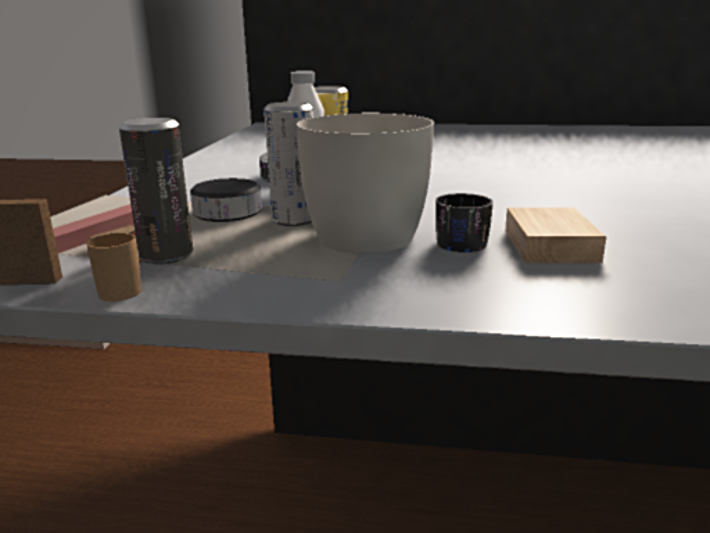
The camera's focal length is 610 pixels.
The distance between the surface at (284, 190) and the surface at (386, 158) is 161 millimeters.
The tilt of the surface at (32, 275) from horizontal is 90°.
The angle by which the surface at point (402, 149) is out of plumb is 1°.
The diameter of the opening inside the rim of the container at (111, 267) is 36 millimeters.
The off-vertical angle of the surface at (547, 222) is 90°.
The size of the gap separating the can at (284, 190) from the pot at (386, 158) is 11 millimeters.
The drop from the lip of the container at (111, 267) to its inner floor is 45 millimeters.
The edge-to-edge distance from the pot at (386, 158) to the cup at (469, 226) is 10 millimeters.
